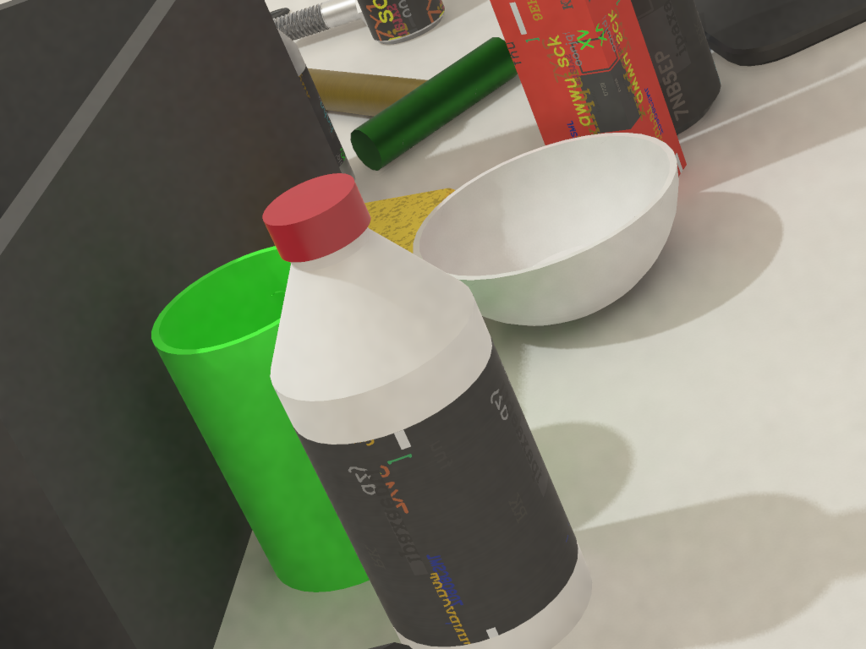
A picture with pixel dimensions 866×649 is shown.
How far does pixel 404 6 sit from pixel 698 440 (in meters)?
0.581

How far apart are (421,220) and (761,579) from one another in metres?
0.305

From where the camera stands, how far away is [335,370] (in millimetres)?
512

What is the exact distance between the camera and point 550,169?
2.617 ft

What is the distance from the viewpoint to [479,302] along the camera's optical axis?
2.360 feet

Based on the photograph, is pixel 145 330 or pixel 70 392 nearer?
pixel 70 392

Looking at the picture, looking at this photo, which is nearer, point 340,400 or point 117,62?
point 340,400

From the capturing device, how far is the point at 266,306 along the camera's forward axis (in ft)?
2.152

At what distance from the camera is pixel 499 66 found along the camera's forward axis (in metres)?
1.001

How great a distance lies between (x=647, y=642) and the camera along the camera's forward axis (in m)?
0.547

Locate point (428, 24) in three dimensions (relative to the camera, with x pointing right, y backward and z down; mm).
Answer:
(-3, -1151, -201)

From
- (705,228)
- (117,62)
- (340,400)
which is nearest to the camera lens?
(340,400)

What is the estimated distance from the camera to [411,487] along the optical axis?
0.525 meters

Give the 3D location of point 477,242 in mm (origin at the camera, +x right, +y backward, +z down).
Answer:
(20, -790, -37)

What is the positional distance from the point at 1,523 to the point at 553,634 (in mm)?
183

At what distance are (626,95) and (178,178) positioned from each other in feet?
0.689

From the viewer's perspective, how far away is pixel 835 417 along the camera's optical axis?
2.007ft
